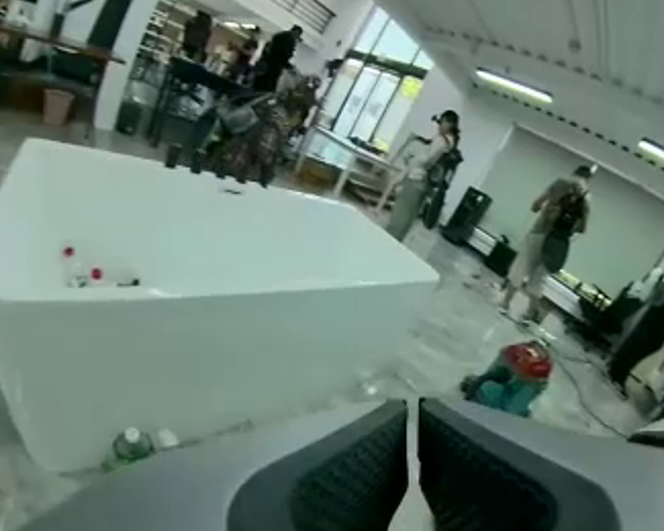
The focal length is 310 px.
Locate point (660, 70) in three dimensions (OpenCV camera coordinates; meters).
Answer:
(2.916, -1.864, 1.500)

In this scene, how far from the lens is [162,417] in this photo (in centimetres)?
82.2

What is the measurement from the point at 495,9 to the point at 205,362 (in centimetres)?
408.4

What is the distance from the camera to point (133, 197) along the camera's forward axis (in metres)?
1.074

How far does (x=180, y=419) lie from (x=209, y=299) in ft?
1.477

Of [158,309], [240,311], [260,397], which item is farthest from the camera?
[260,397]

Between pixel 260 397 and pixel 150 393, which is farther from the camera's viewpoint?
pixel 260 397

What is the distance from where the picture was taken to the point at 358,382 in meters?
1.478

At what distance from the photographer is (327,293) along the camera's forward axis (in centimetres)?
94.0

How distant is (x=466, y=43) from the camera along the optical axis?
11.510ft

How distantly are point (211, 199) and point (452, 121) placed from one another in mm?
2604

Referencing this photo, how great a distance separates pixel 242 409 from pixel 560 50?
4.283 m

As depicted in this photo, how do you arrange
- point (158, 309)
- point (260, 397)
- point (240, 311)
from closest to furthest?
1. point (158, 309)
2. point (240, 311)
3. point (260, 397)

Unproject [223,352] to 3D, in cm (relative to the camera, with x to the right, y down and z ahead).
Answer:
(-29.1, 22.8, 82.7)

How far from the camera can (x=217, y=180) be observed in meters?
1.298

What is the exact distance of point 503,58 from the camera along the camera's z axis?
3.199 metres

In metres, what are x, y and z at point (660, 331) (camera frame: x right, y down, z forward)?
(3.307, 0.771, 2.022)

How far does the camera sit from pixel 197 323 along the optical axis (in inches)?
28.23

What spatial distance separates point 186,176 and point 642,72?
153.99 inches

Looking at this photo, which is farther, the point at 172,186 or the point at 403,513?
the point at 172,186

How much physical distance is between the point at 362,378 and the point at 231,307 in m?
0.956

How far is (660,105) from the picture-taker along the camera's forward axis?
1894 mm
